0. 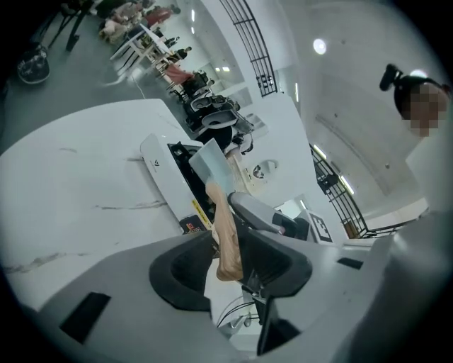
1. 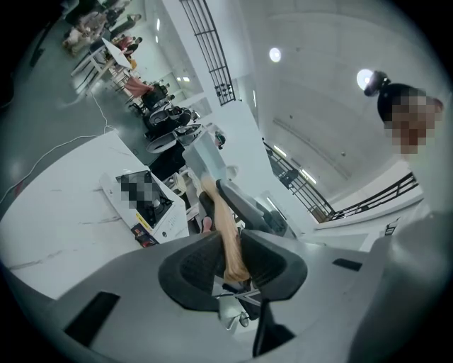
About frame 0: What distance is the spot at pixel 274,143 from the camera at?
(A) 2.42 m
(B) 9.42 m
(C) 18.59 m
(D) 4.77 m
(A)
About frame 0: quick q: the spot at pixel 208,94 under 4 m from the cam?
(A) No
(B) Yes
(B)
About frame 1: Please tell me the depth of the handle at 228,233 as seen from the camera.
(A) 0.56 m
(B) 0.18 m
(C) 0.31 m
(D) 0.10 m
(D)
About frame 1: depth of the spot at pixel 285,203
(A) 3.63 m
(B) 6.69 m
(A)
